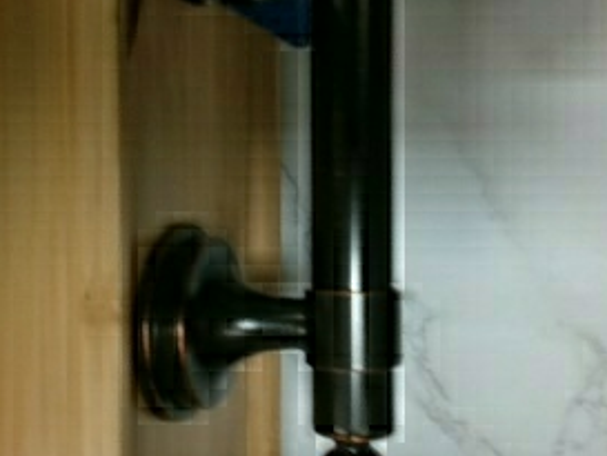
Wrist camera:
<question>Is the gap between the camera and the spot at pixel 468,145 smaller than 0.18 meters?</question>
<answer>no</answer>
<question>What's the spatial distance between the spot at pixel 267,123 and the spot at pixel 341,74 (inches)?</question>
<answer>3.4</answer>
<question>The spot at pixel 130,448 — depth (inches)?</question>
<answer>5.6</answer>
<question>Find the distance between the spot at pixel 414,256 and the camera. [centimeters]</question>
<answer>25.6</answer>
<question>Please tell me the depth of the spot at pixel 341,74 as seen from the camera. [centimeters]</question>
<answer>17.0</answer>
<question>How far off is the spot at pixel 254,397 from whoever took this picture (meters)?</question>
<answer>0.248</answer>
